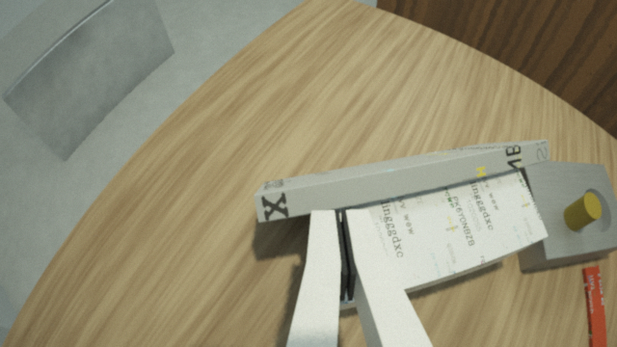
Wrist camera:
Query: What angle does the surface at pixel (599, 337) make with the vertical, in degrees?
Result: 90
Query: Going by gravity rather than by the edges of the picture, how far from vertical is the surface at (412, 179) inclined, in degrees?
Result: 58
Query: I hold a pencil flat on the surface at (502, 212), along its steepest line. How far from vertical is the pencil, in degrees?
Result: 90
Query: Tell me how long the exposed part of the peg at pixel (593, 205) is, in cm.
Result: 2.2
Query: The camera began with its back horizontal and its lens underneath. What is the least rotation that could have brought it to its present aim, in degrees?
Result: 29
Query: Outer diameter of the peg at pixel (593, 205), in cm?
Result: 1.9
